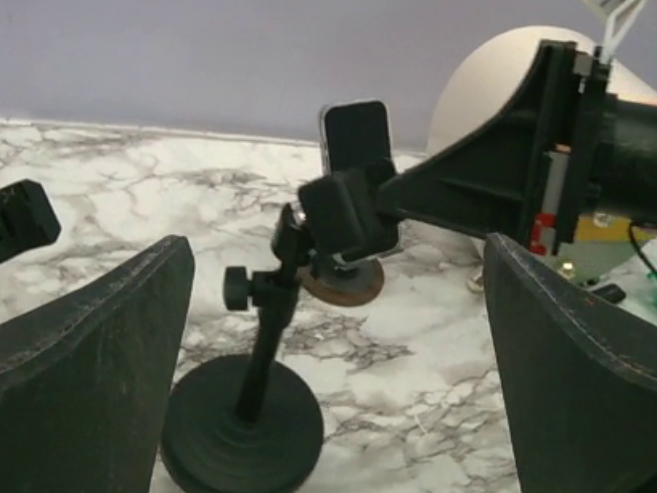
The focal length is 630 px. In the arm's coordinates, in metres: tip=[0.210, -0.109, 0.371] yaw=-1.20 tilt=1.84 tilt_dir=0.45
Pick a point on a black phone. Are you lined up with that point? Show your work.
Black phone: at (359, 134)
Where the gripper would land if it went straight down: below the image
Offset right in the image ~ 0.051 m
Offset up in the image ~ 0.388 m
Image right, in the arm's axes = (cos(yaw), sin(yaw)) = (cos(-1.20), sin(-1.20)) = (0.362, -0.932)
Image up, in the arm's axes = (-sin(yaw), cos(yaw)) = (0.932, 0.362)
Move = offset right * image right + offset up * image up = 0.051 * (0.362, -0.932) + 0.388 * (0.932, 0.362) = (0.380, 0.093) m
Goal = tip + move = (0.210, -0.109) + (0.380, 0.093) = (0.590, -0.016) m
Distance to move = sqrt(0.380**2 + 0.093**2) = 0.391 m
Lined up (within 0.02 m)? 0.391 >= 0.02, so no
